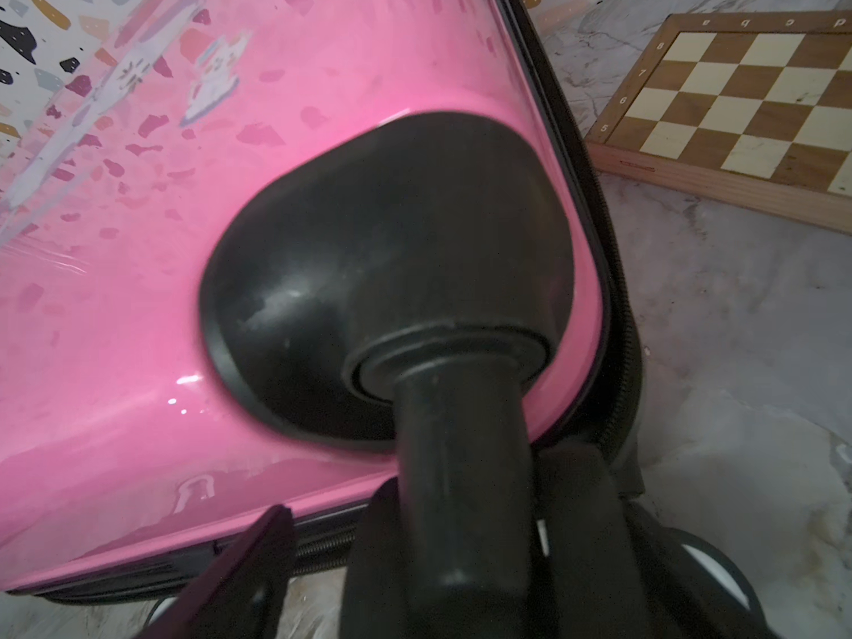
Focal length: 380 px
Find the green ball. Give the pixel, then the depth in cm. No green ball in view, so I can't say.
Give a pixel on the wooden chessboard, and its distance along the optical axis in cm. (774, 103), 22.5cm
